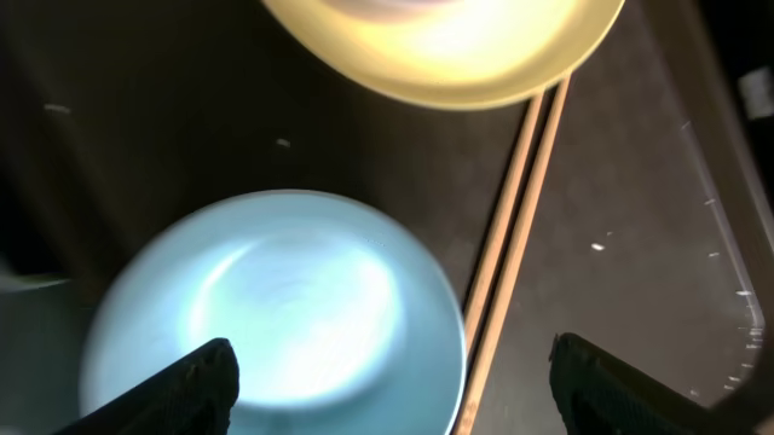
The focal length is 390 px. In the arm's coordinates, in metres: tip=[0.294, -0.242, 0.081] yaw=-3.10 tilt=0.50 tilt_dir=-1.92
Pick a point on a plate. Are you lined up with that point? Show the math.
Plate: at (288, 272)
Going straight down, the gripper lands at: (349, 294)
Error right in the picture: about -0.027 m
Error up in the picture: about 0.010 m
Picture right, in the arm's axes = (cos(yaw), sin(yaw)) = (cos(-3.10), sin(-3.10)) = (-0.999, -0.042)
Picture up, in the arm's axes = (-sin(yaw), cos(yaw)) = (0.042, -0.999)
Move = error right * picture right + error up * picture up = -0.027 * (-0.999, -0.042) + 0.010 * (0.042, -0.999) = (0.027, -0.009) m
Goal = tip + move = (0.294, -0.242) + (0.027, -0.009) = (0.321, -0.251) m
Length of the move = sqrt(0.027^2 + (-0.009)^2) = 0.028 m
Lined up (within 0.02 m)? 0.028 >= 0.02, so no
